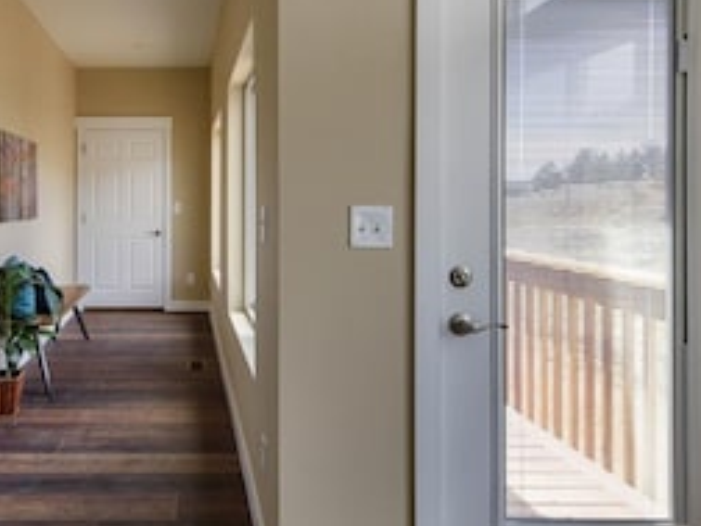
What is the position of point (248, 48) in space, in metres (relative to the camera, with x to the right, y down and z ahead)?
(-0.47, -0.98, 3.25)

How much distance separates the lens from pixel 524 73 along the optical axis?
218 centimetres

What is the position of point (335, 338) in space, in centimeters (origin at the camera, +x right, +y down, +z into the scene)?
(-6, 20, 211)

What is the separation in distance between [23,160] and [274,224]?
3.43 metres

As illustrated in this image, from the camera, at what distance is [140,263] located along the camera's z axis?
7426mm

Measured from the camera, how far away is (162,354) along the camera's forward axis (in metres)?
5.35

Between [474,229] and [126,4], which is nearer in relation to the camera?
[474,229]

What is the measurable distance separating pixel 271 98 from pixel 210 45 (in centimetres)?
476

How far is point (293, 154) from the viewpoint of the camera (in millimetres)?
2016

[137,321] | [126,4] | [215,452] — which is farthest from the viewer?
[137,321]

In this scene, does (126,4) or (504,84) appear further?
(126,4)

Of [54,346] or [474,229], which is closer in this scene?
[474,229]

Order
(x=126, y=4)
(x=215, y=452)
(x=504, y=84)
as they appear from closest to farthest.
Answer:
(x=504, y=84), (x=215, y=452), (x=126, y=4)

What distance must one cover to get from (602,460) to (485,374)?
0.42 meters

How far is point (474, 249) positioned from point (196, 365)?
331cm

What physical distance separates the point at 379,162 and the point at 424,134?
0.45 ft

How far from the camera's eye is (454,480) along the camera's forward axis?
223 cm

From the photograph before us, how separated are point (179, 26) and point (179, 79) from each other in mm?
1809

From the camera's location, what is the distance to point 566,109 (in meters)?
2.22

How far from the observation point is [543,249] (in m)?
2.25

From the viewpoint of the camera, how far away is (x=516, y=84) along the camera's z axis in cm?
217

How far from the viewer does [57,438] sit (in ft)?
11.2

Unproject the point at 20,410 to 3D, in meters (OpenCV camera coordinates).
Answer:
(-1.81, 0.82, 3.79)
